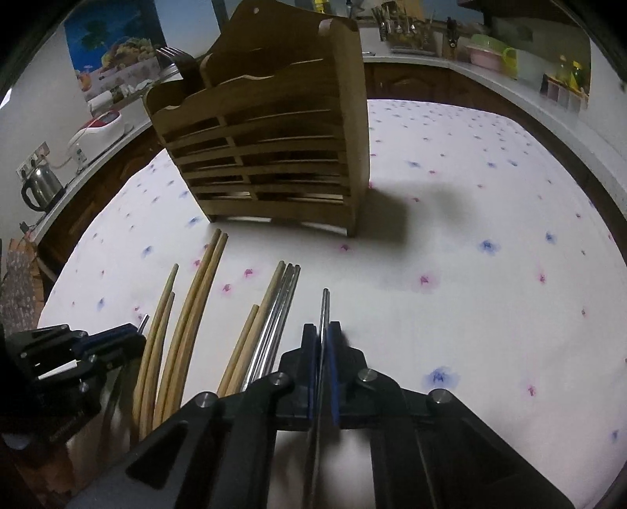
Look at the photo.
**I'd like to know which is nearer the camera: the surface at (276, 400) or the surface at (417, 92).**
the surface at (276, 400)

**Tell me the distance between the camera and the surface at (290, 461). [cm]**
8.9cm

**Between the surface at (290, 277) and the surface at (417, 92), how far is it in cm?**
117.0cm

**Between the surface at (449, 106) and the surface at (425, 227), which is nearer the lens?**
the surface at (425, 227)

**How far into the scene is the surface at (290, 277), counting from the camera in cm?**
15.4cm

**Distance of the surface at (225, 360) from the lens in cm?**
12.6cm

